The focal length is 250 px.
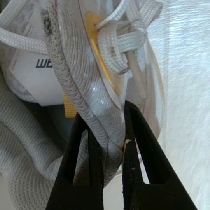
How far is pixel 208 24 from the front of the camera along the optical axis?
0.993 ft

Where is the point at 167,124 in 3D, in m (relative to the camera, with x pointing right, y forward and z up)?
(0.087, 0.357, -0.028)

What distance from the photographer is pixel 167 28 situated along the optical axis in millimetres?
304

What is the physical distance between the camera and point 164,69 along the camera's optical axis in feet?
1.069

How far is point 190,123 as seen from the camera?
0.356 meters

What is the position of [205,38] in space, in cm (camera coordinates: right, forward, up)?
(11.8, 31.0, 7.9)

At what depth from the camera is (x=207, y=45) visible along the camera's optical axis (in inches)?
12.34

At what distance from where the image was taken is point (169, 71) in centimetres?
32.8

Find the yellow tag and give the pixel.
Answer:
(97,41)

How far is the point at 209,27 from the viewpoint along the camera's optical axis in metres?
0.304

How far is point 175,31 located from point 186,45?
2.2 cm

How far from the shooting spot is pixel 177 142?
36.7 centimetres
